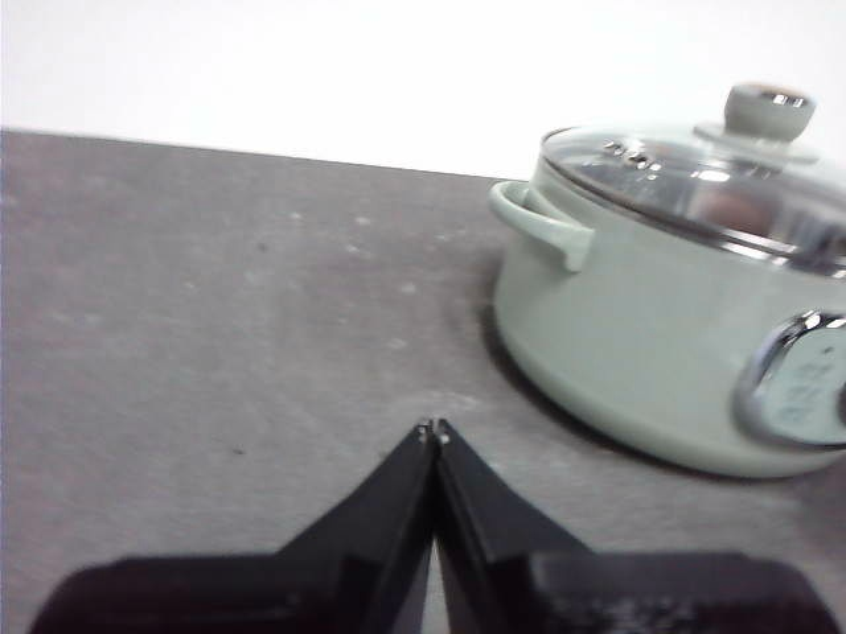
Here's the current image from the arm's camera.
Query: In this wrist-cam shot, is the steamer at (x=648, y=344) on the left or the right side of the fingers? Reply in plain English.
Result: Right, no doubt.
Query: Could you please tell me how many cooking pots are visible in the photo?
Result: There is one cooking pot visible.
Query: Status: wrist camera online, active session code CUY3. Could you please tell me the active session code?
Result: CUY3
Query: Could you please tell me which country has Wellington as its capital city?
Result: New Zealand
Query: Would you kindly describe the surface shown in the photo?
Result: It is a flat, dark grey-brown surface with a few small specks and marks.
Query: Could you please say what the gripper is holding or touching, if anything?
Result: The gripper does not appear to be holding anything.
